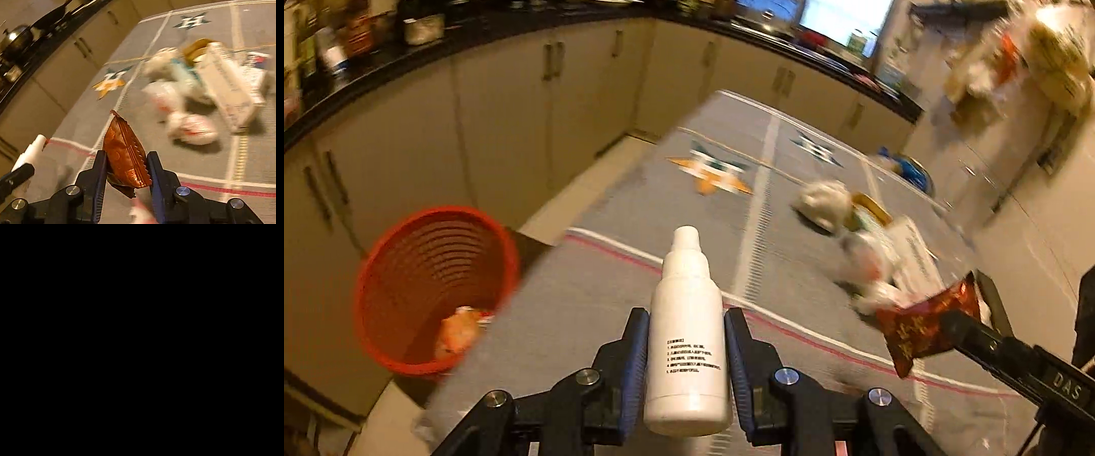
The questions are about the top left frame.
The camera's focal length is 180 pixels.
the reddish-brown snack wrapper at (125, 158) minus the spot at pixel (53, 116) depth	-86 cm
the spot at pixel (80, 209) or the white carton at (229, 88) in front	the spot at pixel (80, 209)
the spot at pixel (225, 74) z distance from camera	20 cm
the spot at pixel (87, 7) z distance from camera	126 cm
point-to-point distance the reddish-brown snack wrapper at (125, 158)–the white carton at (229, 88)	15 cm
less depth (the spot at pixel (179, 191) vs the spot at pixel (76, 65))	the spot at pixel (179, 191)
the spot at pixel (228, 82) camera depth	19 cm
